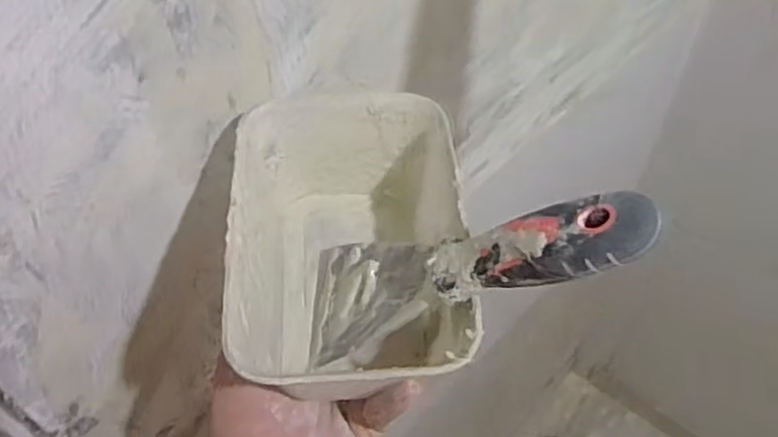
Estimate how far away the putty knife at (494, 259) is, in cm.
33.2
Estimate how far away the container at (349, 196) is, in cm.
38.3
